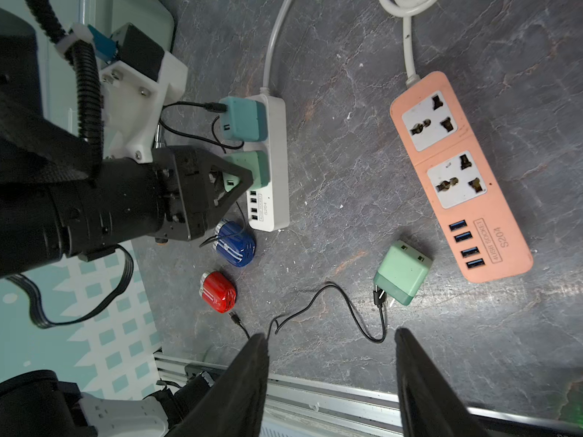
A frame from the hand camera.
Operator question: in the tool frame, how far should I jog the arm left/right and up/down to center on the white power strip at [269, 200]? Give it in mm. Left: 81 millimeters / down: 43 millimeters
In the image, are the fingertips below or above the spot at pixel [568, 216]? Below
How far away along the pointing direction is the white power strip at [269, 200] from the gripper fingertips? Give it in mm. About 237 millimeters
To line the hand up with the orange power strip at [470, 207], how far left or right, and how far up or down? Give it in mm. Right: 111 millimeters / up: 5 millimeters
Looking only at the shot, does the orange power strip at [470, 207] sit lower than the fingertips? No
